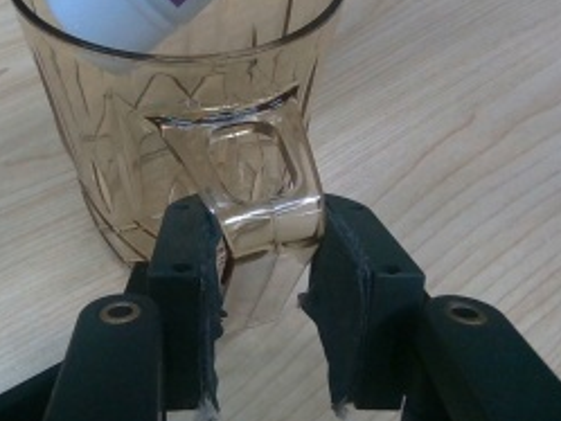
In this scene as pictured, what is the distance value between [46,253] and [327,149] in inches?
4.91

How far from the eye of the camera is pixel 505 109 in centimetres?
24.9

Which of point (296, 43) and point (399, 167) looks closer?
point (296, 43)

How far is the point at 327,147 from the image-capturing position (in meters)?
0.221

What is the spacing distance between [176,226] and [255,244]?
1.4cm

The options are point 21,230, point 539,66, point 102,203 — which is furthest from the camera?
point 539,66

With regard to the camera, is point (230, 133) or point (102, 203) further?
point (102, 203)

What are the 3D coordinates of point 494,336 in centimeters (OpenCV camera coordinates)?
(2.9, 1.8, 7.1)

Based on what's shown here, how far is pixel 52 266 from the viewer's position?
170 mm

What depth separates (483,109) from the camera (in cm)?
24.7

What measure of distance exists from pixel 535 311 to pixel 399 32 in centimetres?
16.2

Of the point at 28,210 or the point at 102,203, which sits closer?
the point at 102,203

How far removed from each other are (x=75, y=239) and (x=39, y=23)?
98 millimetres

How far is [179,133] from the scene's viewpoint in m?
0.090

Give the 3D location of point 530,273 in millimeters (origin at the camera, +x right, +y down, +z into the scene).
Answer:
(93, 24, 196)

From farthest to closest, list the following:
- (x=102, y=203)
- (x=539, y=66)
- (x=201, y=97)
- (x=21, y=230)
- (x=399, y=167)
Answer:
(x=539, y=66) → (x=399, y=167) → (x=21, y=230) → (x=102, y=203) → (x=201, y=97)

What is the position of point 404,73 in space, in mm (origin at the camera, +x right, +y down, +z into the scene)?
(61, -69, 256)

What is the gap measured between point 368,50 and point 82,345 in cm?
23.7

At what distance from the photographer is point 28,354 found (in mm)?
151

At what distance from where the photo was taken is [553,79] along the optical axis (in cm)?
26.6

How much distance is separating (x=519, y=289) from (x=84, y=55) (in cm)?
17.0

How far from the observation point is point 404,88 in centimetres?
25.0

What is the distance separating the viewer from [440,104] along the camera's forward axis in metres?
0.246
